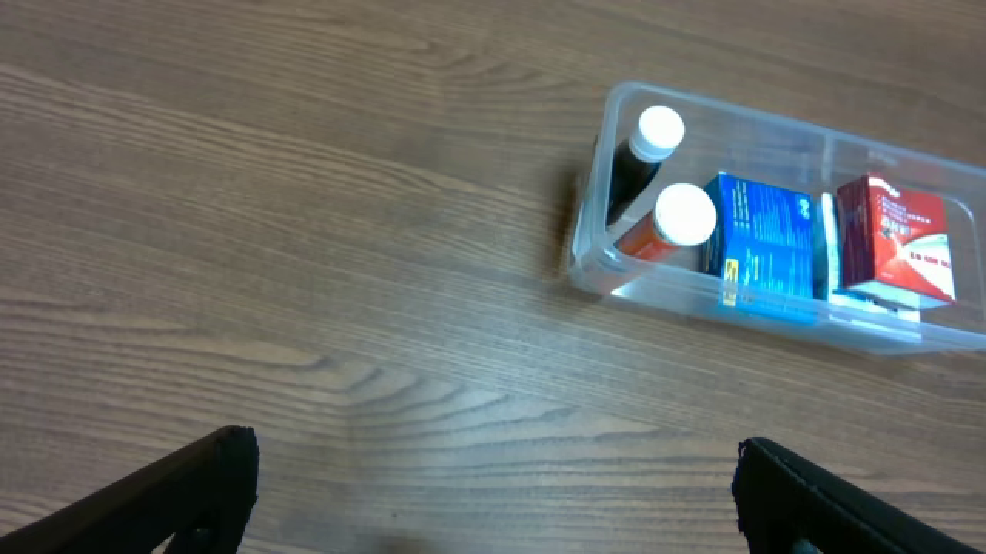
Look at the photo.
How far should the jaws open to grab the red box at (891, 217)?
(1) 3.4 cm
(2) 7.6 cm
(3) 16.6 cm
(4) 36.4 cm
2
